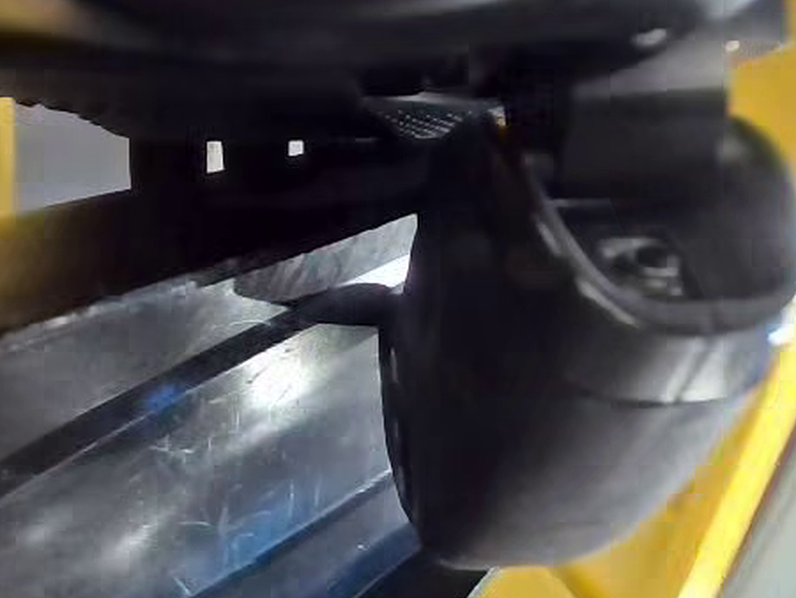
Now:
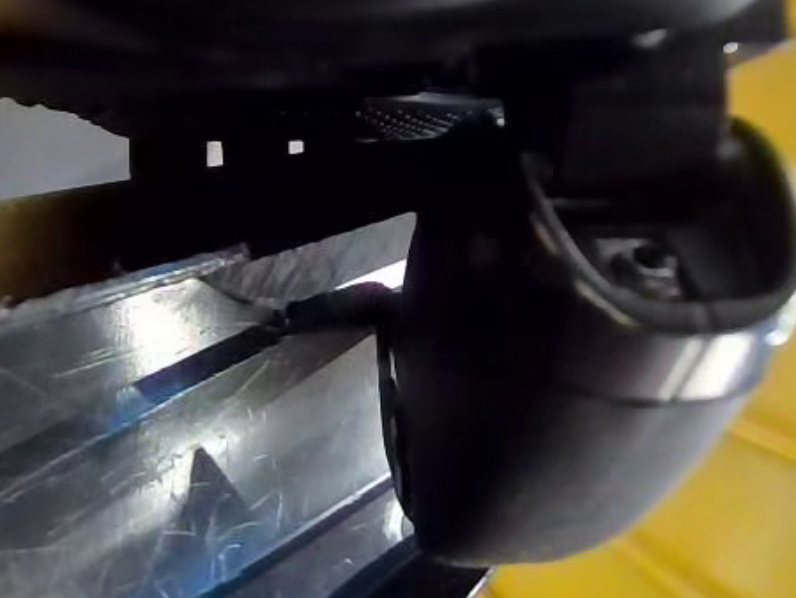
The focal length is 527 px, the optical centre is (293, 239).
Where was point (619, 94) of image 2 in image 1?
on the gripper
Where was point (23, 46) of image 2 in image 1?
on the gripper
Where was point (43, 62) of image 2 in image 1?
on the gripper
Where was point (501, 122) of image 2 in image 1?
on the gripper
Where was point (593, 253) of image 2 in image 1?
on the gripper
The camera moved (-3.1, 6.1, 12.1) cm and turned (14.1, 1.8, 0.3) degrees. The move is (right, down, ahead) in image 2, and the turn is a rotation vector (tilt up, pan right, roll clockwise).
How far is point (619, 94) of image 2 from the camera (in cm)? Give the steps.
Match in image 1: it moves with the camera, so can't triangulate
Depth ~ 5.4 cm
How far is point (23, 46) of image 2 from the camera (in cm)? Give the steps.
Match in image 1: it moves with the camera, so can't triangulate
Depth ~ 5.6 cm
